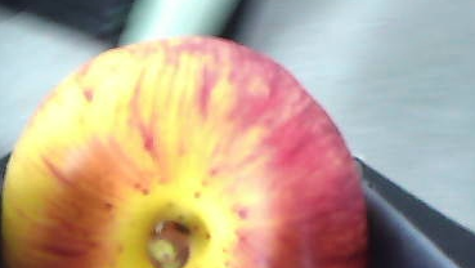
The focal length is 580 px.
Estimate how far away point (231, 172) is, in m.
0.091
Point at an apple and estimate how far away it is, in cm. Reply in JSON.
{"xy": [179, 182], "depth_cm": 9.1}
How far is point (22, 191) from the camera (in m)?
0.098
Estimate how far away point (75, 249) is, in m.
0.092
